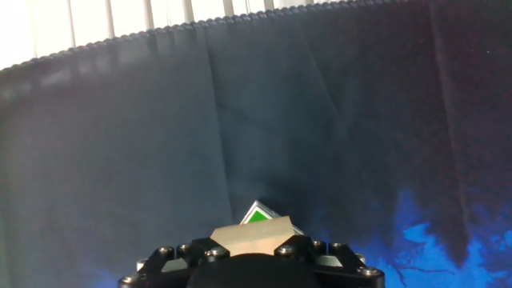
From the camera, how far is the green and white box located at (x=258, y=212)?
11.7 inches
